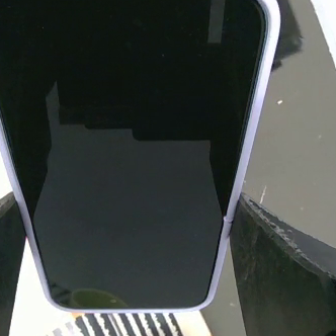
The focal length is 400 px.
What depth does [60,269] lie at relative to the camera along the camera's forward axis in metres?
0.155

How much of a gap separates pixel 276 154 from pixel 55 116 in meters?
0.453

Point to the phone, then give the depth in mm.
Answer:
[120,124], 111 mm

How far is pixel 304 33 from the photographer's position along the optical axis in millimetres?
568

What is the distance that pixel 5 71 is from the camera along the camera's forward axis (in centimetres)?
9.6

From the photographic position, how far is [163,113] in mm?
109

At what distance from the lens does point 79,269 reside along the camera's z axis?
0.512ft

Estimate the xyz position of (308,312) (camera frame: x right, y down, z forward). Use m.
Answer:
(0.028, 0.029, 0.084)

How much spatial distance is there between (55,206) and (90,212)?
1.2cm

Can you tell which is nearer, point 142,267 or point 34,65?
point 34,65

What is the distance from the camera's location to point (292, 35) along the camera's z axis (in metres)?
0.294

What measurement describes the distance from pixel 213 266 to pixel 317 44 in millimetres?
509

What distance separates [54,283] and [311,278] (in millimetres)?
112

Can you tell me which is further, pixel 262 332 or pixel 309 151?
pixel 309 151

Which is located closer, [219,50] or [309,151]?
[219,50]

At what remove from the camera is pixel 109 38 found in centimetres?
9.3

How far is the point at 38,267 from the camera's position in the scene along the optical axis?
0.501ft

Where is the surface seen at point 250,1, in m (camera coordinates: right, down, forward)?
(0.019, -0.038, 0.089)
